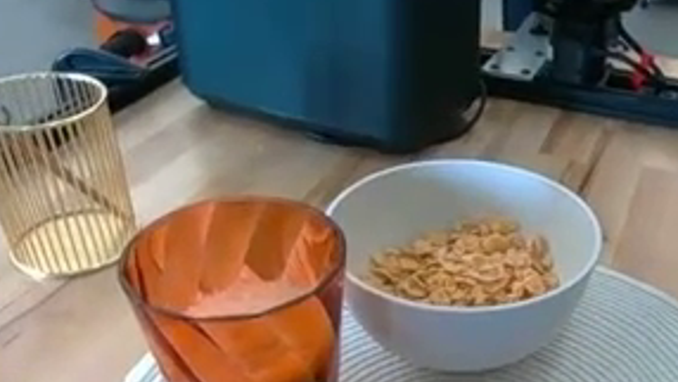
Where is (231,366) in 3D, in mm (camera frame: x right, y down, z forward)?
(-41, 69, 308)

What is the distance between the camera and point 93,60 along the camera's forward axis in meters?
0.76

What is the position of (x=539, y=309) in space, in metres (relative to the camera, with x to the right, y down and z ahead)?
(0.096, 0.057, 0.358)

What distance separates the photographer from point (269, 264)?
0.37 meters

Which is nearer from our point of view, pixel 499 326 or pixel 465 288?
pixel 499 326

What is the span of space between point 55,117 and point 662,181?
435mm

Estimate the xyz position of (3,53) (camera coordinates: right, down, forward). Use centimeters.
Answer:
(-124.8, -50.7, 334.2)

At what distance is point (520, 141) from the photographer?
0.65 metres

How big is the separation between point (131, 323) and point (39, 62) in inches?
118.64

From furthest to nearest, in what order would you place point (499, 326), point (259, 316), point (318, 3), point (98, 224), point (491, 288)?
point (318, 3) → point (98, 224) → point (491, 288) → point (499, 326) → point (259, 316)

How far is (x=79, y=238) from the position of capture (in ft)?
1.72

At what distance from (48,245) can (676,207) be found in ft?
1.42

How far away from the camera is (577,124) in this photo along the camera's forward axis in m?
0.68

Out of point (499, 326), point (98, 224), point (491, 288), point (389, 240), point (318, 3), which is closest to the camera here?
point (499, 326)

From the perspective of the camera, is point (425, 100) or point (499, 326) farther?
point (425, 100)

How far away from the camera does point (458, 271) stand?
0.43 meters

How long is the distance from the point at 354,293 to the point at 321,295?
0.07m

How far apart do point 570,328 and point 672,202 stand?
18.4 centimetres

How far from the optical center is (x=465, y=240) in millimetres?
459

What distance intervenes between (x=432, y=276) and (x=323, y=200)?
6.69 inches

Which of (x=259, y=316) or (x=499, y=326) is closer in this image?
(x=259, y=316)

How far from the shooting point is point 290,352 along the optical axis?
1.026ft

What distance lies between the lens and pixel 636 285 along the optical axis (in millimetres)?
463
